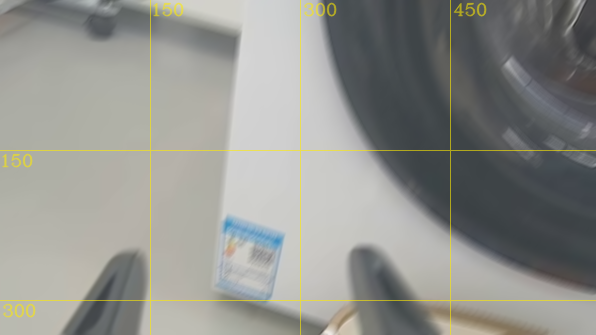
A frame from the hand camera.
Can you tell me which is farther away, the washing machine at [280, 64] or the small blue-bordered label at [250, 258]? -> the small blue-bordered label
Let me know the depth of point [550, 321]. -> about 50.7 centimetres
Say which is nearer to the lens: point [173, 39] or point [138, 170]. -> point [138, 170]
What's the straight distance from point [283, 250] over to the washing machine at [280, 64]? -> about 19.3 centimetres
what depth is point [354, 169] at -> about 43.7 centimetres
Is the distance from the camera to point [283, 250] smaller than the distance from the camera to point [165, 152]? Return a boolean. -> true
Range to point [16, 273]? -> about 58.9 centimetres
